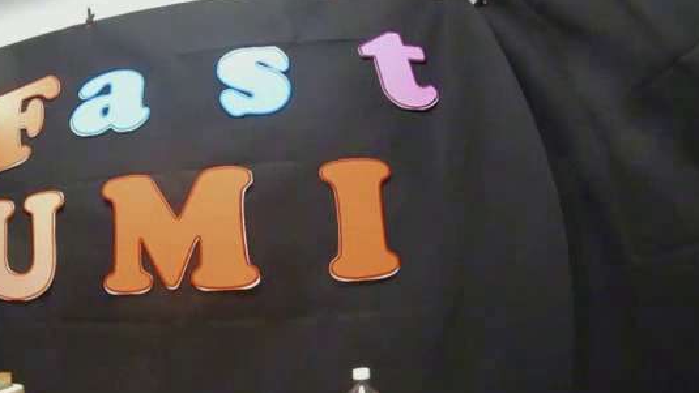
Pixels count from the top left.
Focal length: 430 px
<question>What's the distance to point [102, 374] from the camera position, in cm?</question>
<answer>71.4</answer>
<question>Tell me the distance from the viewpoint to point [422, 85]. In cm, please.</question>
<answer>114.2</answer>
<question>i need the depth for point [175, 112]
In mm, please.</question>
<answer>987</answer>
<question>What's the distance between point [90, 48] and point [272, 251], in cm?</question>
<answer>88.7</answer>
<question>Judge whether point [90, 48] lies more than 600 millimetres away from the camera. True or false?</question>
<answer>True</answer>
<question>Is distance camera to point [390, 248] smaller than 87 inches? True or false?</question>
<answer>True</answer>
